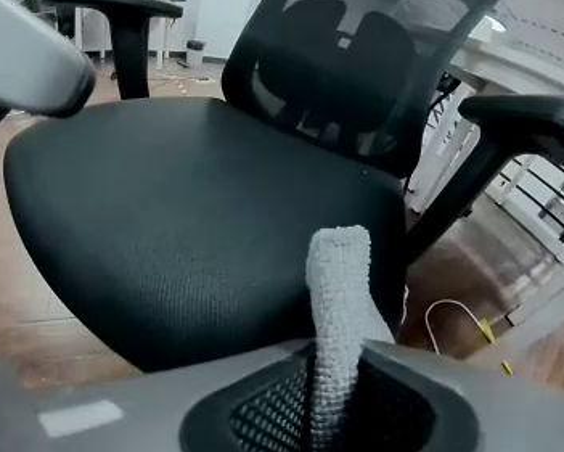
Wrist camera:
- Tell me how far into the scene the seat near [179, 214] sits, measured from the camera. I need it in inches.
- That's 8.3 in.
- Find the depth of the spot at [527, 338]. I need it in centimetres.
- Estimated at 31.6 cm.
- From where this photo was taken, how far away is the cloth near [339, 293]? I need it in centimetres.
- About 8.7 cm.
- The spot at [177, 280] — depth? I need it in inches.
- Depth: 6.3 in.
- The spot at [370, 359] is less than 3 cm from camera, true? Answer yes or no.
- No.
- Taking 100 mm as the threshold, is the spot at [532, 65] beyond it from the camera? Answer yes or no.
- Yes.
